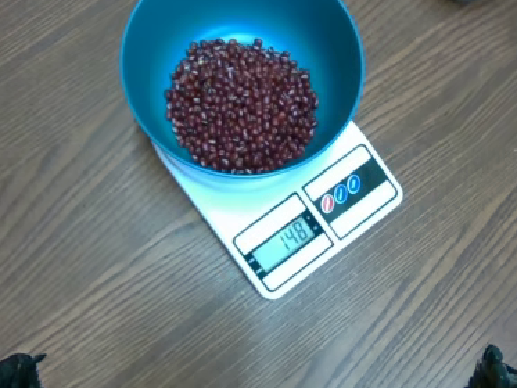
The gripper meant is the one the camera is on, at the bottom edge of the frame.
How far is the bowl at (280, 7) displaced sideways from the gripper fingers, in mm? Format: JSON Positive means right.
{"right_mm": 14}
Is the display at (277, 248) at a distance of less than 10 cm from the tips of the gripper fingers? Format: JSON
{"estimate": false}
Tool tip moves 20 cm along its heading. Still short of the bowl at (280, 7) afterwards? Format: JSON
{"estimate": true}
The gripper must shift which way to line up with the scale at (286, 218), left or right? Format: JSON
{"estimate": "right"}
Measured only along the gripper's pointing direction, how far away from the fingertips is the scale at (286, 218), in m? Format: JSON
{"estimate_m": 0.267}
